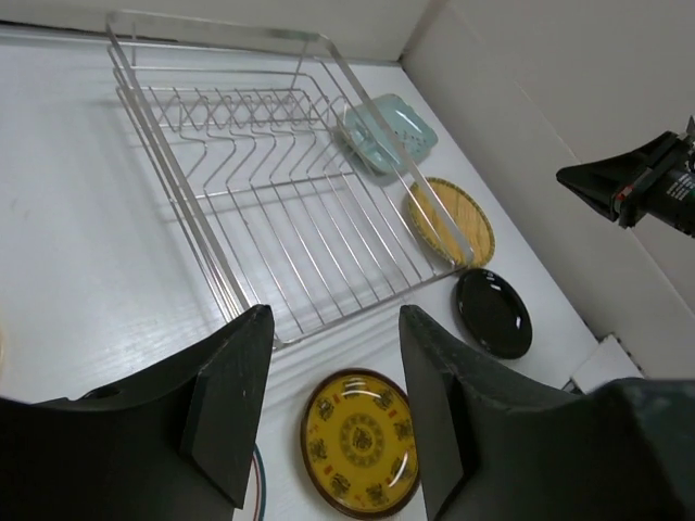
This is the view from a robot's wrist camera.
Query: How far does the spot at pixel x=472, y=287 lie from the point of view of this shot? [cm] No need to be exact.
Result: 65 cm
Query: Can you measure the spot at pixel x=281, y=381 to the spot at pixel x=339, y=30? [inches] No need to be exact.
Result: 26 in
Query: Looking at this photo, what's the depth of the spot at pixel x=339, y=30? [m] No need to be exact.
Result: 0.80 m
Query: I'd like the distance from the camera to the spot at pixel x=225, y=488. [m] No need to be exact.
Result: 0.09 m
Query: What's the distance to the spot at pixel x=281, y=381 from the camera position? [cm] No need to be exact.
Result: 44 cm
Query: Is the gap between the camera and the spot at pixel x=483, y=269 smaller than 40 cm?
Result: no
